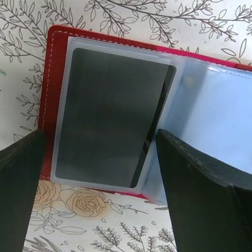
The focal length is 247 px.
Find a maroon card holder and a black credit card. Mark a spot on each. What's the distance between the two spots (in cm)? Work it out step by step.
Maroon card holder: at (50, 82), depth ≈ 14.5 cm
Black credit card: at (112, 116), depth ≈ 14.9 cm
Difference in the image plane ≈ 4.1 cm
Depth difference = 14.9 − 14.5 = 0.4 cm
Total distance = √(difference in the image plane² + depth difference²) = √(4.1² + 0.4²) = 4.1 cm
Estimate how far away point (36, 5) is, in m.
0.13
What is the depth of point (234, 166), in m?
0.15
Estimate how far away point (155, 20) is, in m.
0.13
